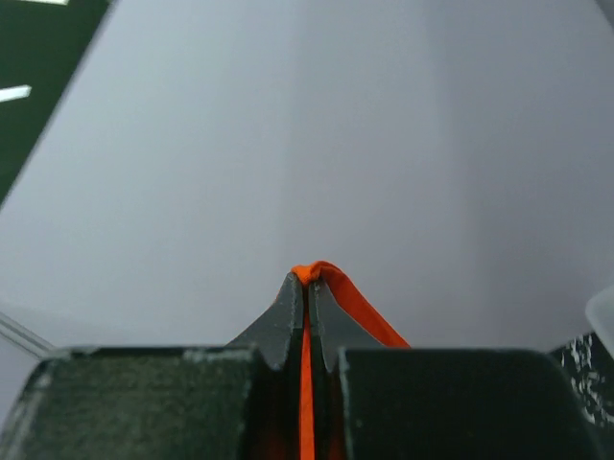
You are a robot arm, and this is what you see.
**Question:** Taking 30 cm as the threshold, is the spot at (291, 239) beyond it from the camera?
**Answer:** Yes.

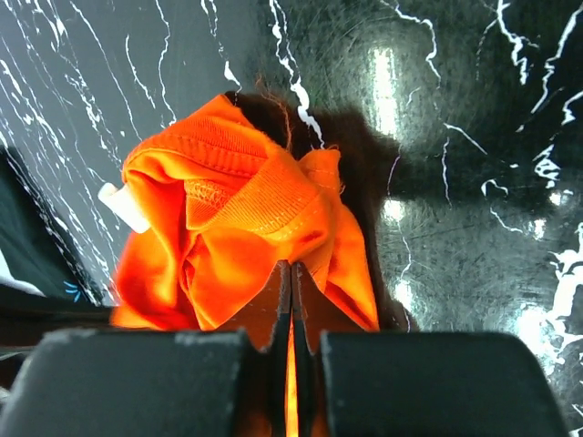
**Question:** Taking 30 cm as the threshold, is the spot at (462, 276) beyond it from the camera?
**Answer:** No.

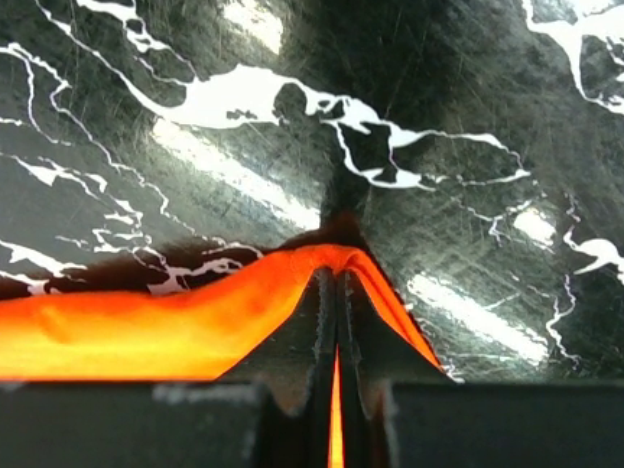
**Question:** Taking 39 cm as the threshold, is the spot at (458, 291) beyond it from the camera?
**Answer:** No.

